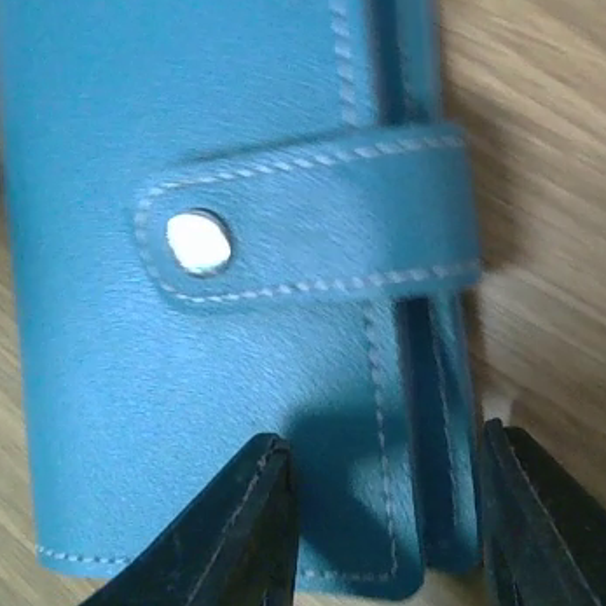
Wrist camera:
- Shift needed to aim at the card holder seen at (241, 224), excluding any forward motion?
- left 19 millimeters; up 34 millimeters
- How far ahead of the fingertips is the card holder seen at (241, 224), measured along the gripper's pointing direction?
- 9 millimeters
